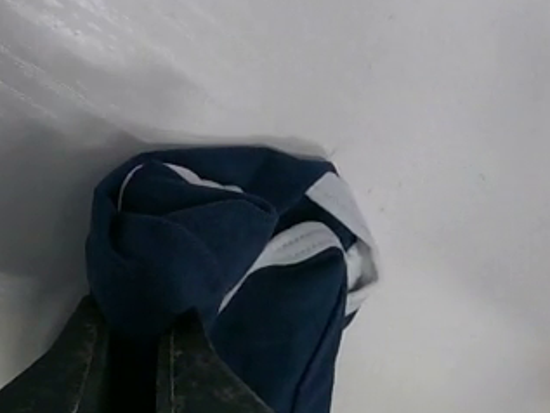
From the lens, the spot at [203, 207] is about 13.5 cm away.
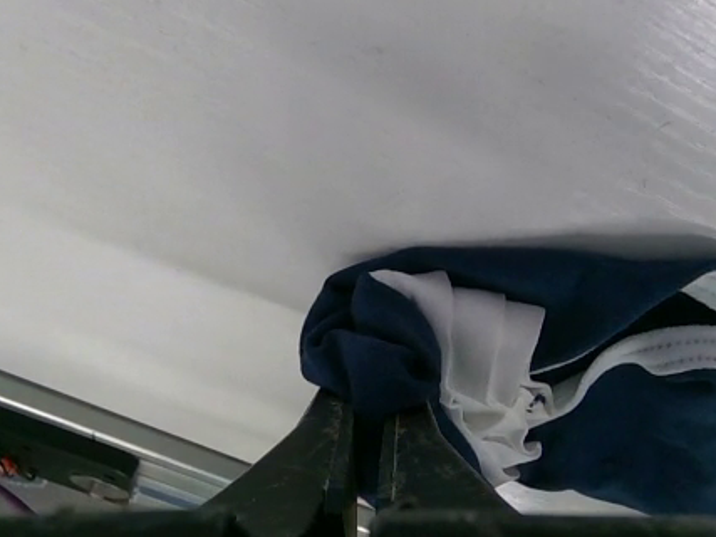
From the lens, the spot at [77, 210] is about 15.7 cm away.
